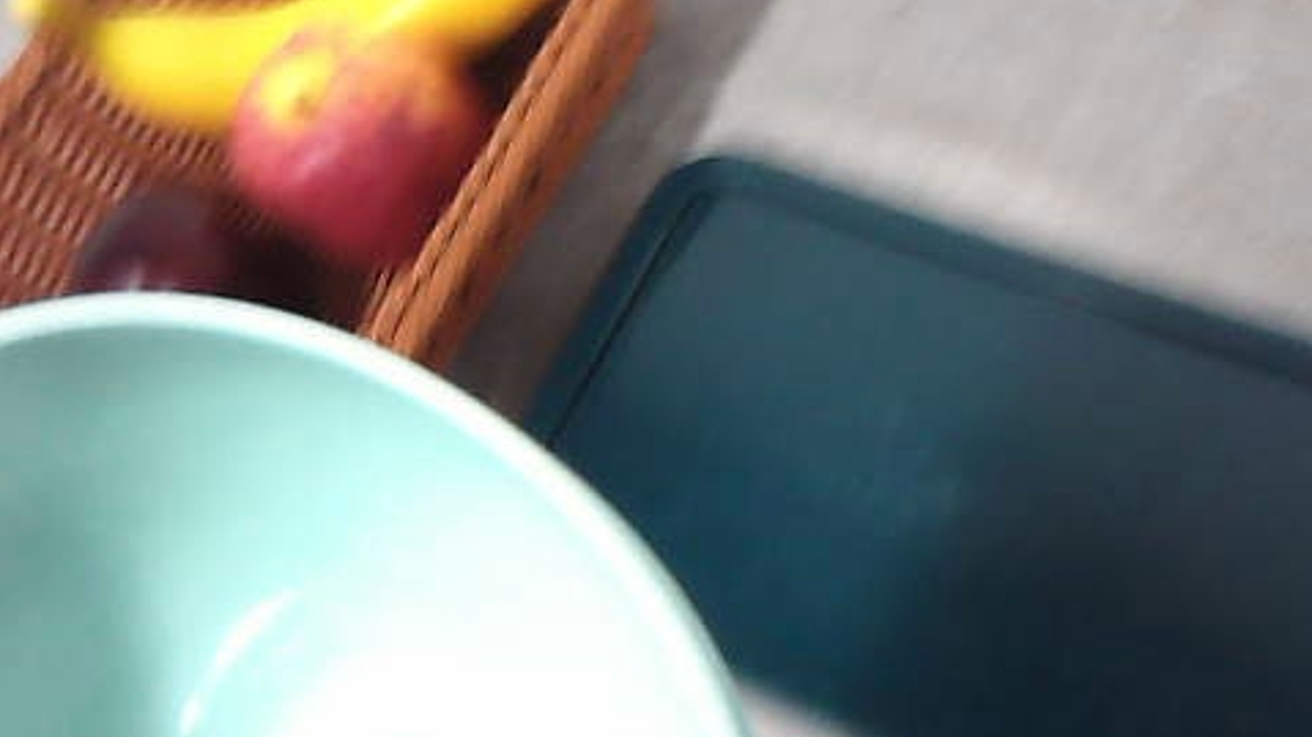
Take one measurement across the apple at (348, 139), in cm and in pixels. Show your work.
Real span ≈ 6.6 cm
Endpoints: (290, 230), (412, 42)
Span in pixels = √((412 - 290)² + (230 - 42)²) = 224 px
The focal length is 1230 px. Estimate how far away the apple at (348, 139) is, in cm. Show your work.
Depth = focal length · real span / span in pixels = 1230 · 6.6 / 224 = 36.2 cm
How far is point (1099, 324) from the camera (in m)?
0.364
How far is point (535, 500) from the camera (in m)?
0.130
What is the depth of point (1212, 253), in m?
0.366
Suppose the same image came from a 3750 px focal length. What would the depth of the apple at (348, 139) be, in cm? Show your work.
Depth = focal length · real span / span in pixels = 3750 · 6.6 / 224 = 110.5 cm
